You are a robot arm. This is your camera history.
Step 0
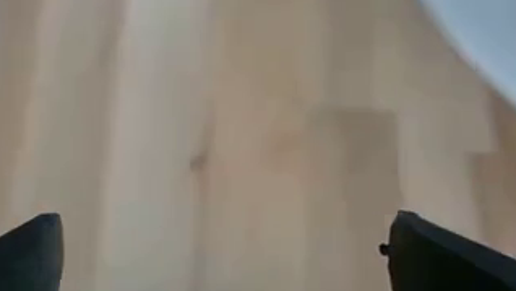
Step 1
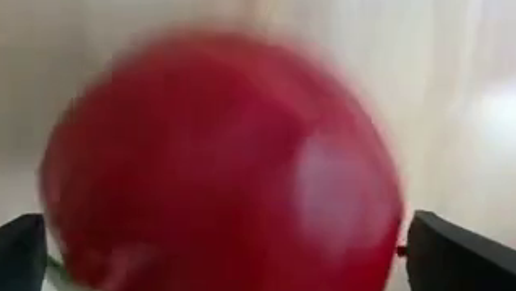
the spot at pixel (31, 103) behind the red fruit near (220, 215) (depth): 3.4 cm.
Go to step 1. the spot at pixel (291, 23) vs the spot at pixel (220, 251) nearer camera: The spot at pixel (220, 251).
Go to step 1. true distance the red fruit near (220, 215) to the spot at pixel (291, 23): 6.5 cm.
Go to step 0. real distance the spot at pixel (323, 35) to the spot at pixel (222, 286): 13.0 cm.
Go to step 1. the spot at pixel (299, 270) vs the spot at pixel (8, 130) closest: The spot at pixel (299, 270).
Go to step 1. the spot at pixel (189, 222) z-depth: 8.2 cm.
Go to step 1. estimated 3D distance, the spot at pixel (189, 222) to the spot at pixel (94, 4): 5.8 cm.
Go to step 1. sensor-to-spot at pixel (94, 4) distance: 11.2 cm.
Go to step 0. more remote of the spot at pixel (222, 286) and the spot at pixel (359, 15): The spot at pixel (359, 15).
